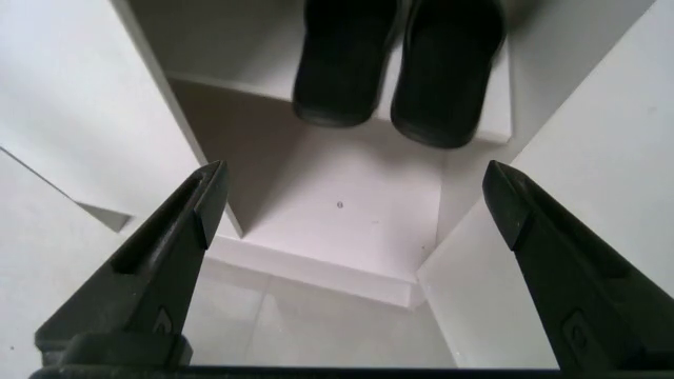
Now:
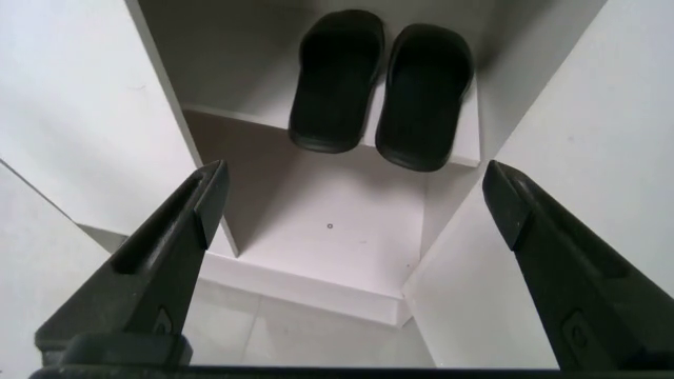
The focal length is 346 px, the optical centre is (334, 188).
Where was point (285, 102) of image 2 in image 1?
[289, 70]
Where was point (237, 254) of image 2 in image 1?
[242, 235]
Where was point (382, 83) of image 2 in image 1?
[399, 47]
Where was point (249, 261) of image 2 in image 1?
[254, 242]
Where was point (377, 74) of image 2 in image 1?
[393, 35]
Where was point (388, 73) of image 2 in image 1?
[405, 34]
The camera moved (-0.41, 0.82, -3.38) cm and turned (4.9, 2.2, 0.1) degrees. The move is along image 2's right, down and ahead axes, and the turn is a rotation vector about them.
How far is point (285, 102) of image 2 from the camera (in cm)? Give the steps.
In image 1: (289, 70)
Lens distortion: small
With the camera's turn undone = (289, 70) rotated by (-4.9, -2.2, -0.1) degrees = (277, 102)
Shift in x = 277 − 285 = -8 px, too small to triangulate
Estimated depth ≈ 36.8 cm
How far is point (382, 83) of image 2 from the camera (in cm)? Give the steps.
In image 1: (399, 47)
Lens distortion: small
With the camera's turn undone = (399, 47) rotated by (-4.9, -2.2, -0.1) degrees = (383, 81)
Shift in y = 81 − 83 = -2 px, too small to triangulate
Estimated depth ≈ 35.1 cm
